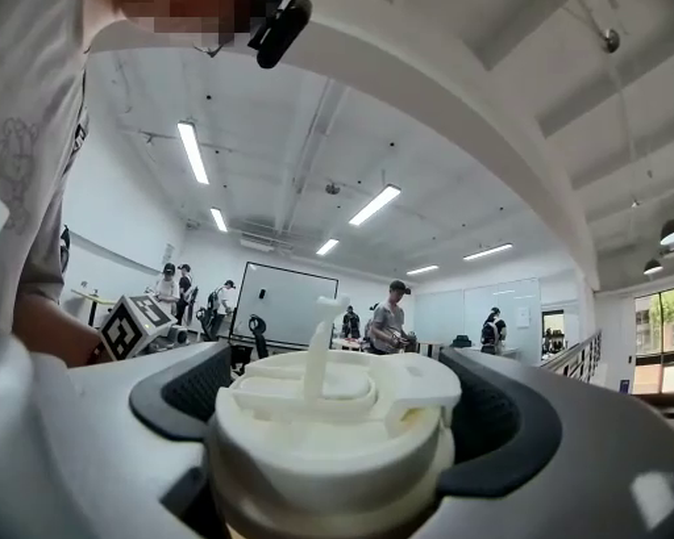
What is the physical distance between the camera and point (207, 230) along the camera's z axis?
516.5cm

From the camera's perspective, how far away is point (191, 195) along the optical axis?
3.890m

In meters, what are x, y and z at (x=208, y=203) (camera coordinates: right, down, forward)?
(-3.184, -1.611, 4.260)

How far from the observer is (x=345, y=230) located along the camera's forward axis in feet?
17.965

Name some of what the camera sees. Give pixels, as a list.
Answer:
- round white lid [329,437]

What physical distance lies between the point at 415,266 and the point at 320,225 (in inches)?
142.28

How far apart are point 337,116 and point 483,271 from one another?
5165 millimetres

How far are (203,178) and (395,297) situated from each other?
314.4 cm

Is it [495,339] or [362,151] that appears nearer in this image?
[362,151]

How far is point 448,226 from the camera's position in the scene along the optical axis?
14.900 ft

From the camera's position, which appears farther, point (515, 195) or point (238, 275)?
point (238, 275)

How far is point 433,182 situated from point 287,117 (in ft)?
8.605

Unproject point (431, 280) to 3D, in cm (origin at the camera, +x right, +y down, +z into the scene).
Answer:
(307.1, 39.0, 617.5)

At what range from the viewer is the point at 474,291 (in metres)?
4.819

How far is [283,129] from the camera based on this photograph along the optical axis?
7.534 ft

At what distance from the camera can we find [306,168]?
299.1 cm

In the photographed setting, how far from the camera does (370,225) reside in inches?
196.87

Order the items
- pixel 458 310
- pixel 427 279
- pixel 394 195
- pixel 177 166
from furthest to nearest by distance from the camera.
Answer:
pixel 427 279 → pixel 458 310 → pixel 177 166 → pixel 394 195
